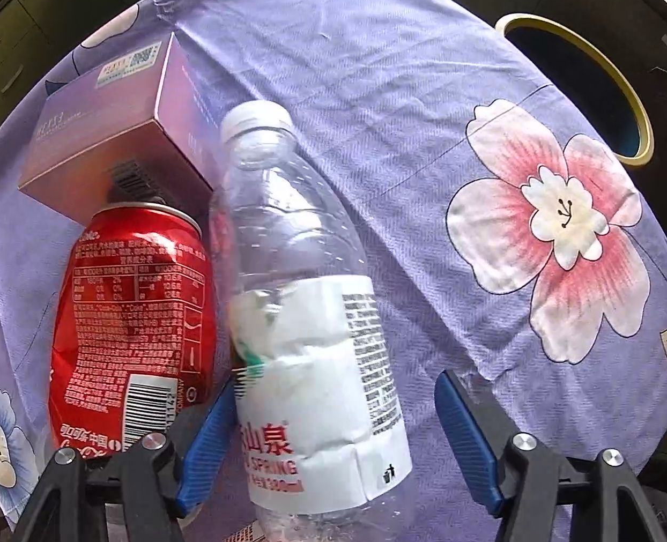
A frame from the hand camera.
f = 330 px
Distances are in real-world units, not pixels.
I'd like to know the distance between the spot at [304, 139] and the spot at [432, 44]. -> 12.8 centimeters
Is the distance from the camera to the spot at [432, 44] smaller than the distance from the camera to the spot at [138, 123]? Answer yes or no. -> No
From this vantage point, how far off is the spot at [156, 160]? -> 10.5 centimeters
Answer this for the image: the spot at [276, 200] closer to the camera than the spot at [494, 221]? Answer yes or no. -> Yes
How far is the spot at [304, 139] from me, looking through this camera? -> 16.9 centimeters
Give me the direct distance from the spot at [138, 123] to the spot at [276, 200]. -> 5.6 centimeters
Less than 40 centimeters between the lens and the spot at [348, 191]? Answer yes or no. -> Yes
